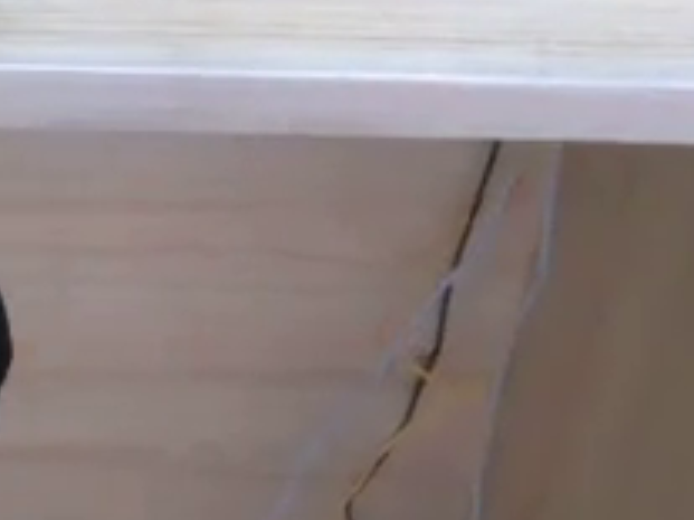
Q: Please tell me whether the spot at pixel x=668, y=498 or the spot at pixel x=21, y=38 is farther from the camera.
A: spot at pixel x=668, y=498
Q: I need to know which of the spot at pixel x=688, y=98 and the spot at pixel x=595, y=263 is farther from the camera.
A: spot at pixel x=595, y=263
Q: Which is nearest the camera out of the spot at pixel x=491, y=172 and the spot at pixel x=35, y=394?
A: spot at pixel x=491, y=172
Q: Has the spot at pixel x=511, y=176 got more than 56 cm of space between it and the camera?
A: Yes.
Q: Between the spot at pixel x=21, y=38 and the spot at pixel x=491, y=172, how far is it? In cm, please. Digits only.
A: 60.7
